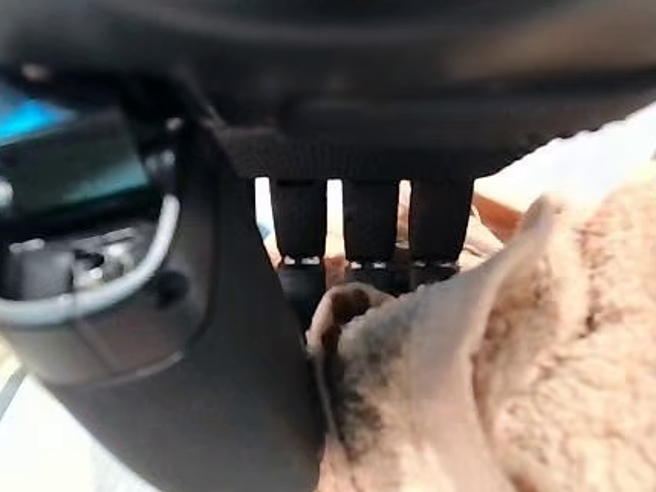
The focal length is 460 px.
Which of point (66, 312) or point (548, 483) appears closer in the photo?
point (66, 312)

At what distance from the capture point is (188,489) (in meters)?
0.089

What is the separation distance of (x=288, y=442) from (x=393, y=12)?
0.257 ft

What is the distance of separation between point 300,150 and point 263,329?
3.5 cm

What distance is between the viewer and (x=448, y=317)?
9.4 centimetres

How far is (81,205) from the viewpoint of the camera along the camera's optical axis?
6.3 cm

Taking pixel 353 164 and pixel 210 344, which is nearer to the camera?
pixel 210 344

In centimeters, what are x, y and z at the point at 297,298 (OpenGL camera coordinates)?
(-0.8, -1.4, -11.8)

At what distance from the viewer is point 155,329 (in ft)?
0.203

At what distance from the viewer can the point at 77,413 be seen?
70mm

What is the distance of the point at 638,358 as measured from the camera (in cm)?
9.1

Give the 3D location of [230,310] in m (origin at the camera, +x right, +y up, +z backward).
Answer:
(-0.015, -0.010, -0.071)

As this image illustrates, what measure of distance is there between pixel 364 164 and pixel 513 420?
61 millimetres

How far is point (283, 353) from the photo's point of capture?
0.286 ft

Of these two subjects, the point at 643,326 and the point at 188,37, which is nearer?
the point at 188,37

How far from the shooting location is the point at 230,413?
0.258 feet

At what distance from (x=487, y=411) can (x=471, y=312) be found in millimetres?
21
